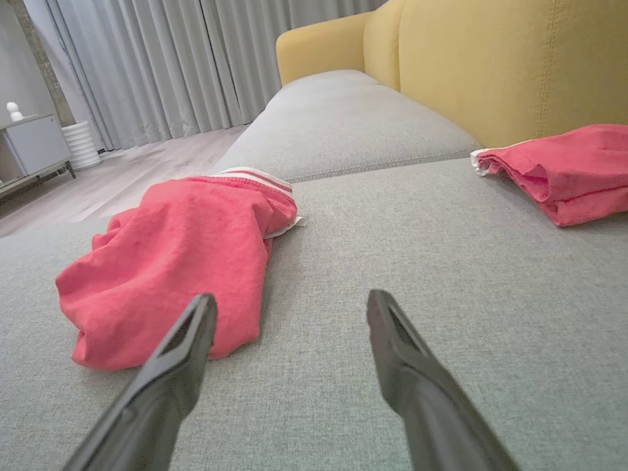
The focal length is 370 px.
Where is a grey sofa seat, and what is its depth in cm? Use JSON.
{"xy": [592, 322], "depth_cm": 19.8}
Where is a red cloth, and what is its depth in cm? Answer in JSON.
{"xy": [183, 247], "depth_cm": 23.8}
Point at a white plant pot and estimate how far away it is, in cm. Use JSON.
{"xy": [86, 159], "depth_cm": 322.6}
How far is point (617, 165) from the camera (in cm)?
26.2
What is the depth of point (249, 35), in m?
3.35
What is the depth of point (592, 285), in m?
0.22
